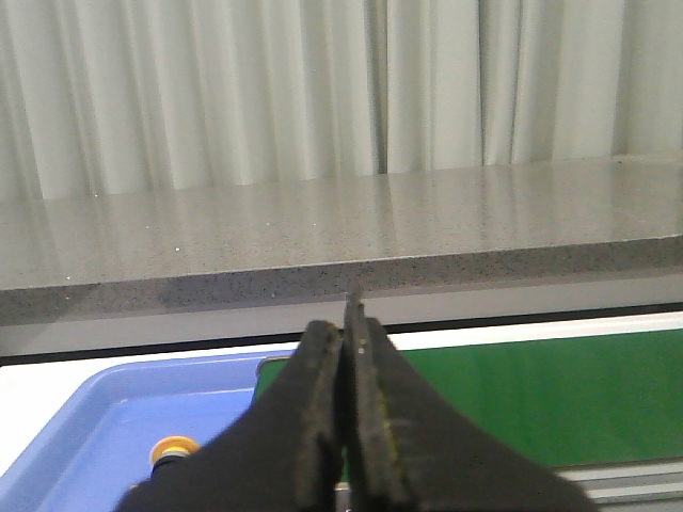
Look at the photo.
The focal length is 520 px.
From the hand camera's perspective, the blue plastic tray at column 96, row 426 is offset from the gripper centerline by 25.6 centimetres down.
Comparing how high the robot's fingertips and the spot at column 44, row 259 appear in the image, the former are lower.
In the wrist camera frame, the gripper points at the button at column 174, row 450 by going down.
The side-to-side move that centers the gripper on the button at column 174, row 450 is 11.9 centimetres left.
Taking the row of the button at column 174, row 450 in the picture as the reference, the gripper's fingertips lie above it.
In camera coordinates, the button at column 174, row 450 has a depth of 38.6 centimetres.
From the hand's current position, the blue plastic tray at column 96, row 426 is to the left.
